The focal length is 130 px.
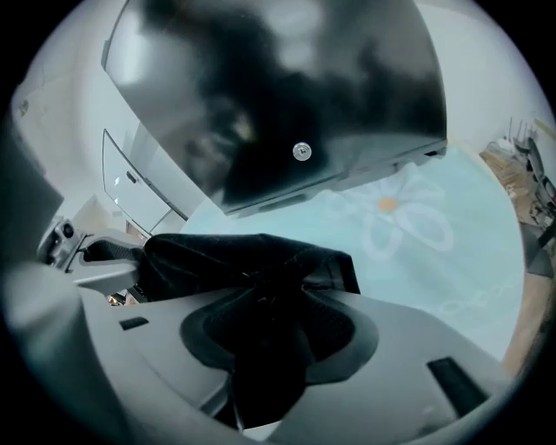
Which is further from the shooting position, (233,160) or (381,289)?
(233,160)

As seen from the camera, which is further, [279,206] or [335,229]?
[279,206]

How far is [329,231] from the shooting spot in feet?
0.482

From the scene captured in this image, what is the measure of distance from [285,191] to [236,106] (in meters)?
0.128

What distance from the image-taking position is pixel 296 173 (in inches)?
6.54

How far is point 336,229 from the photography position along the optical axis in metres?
0.143

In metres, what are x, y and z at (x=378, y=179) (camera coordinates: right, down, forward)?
(0.140, -0.057, 0.152)

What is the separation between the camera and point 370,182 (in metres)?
0.157

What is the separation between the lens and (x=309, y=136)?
12.8 centimetres

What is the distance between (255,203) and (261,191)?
32mm

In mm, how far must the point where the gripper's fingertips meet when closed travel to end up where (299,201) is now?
140

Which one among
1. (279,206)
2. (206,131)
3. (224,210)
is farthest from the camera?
(224,210)

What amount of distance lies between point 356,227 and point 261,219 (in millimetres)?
161

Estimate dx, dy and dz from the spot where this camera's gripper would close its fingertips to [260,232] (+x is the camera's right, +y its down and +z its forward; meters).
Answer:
(-0.024, -0.032, 0.112)

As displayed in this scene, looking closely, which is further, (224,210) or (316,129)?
(224,210)

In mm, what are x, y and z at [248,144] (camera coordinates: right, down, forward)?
(-38, -94, 147)

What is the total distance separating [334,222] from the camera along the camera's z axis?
0.150 m

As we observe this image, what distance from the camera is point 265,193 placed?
0.667ft

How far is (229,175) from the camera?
19.0cm

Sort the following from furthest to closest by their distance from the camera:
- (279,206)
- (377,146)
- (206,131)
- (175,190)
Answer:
(175,190) → (279,206) → (206,131) → (377,146)

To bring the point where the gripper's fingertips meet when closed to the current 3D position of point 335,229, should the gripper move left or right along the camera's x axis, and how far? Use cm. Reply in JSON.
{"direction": "right", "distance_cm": 7.3}

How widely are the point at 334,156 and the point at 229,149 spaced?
0.441 ft

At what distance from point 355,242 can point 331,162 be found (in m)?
0.098

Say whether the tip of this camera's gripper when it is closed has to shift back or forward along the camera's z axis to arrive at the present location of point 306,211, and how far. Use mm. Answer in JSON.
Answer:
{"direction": "forward", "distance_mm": 83}

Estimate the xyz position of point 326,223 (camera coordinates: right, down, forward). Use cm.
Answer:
(6.0, 0.4, 15.6)

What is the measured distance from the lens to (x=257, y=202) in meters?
0.222

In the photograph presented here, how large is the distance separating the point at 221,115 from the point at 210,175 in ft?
0.328
